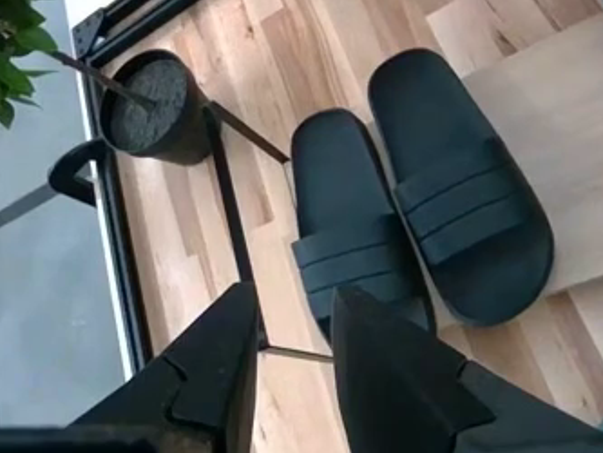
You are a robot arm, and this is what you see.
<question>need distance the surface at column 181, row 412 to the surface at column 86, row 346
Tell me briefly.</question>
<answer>About 1931 millimeters.</answer>
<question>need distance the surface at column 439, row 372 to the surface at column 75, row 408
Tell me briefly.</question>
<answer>About 1935 millimeters.</answer>
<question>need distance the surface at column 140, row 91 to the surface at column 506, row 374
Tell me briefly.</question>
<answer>About 466 millimeters.</answer>
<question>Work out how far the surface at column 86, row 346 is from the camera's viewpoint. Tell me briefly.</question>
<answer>1831 millimeters or so.</answer>
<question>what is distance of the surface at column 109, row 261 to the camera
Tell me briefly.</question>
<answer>I'd say 704 millimeters.</answer>
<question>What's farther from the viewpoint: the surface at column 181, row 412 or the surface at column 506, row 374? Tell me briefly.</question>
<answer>Looks like the surface at column 506, row 374.</answer>
